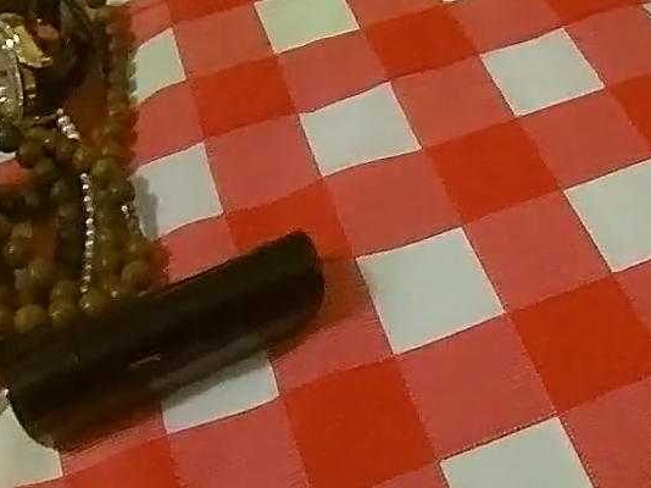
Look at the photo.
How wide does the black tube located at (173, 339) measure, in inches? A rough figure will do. approx. 1 inch
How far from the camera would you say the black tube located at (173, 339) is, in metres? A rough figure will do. approx. 0.20 metres
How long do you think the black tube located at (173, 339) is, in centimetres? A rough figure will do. approx. 8 centimetres
